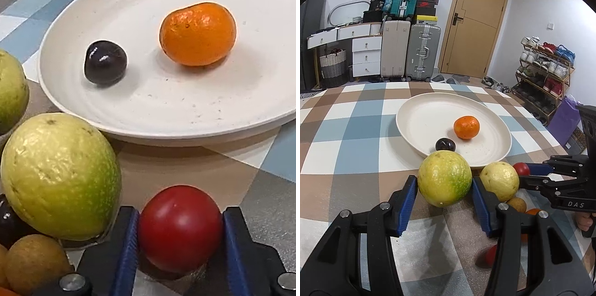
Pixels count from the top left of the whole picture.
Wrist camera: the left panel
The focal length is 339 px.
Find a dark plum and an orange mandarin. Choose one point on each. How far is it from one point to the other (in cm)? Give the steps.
Dark plum: pixel (106, 62), depth ≈ 18.3 cm
Orange mandarin: pixel (198, 33), depth ≈ 16.4 cm
Offset in the image plane ≈ 5.1 cm
Depth offset = 18.3 − 16.4 = 1.9 cm
Distance = √(offset in the image plane² + depth offset²) = √(5.1² + 1.9²) = 5.4 cm
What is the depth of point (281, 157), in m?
0.148
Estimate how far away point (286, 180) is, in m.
0.141
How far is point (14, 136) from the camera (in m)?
0.118
